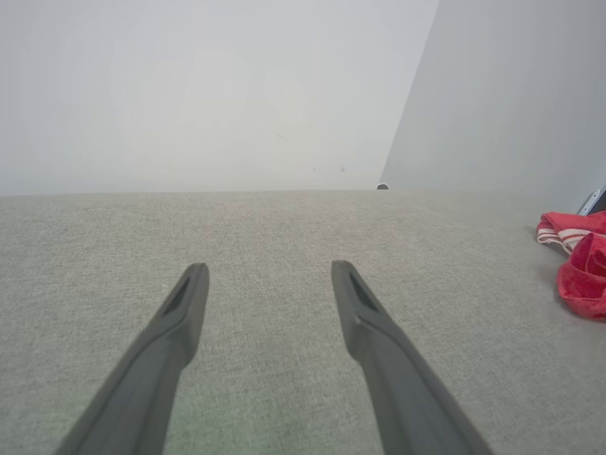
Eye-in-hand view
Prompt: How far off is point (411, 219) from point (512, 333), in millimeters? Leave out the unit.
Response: 152

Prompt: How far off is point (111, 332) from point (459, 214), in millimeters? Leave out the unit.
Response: 382

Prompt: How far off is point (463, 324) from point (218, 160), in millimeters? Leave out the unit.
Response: 449

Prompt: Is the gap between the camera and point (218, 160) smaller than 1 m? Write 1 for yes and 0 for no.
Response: 1

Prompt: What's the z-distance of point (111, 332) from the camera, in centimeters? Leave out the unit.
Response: 16

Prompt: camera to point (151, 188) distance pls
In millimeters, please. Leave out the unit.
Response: 514

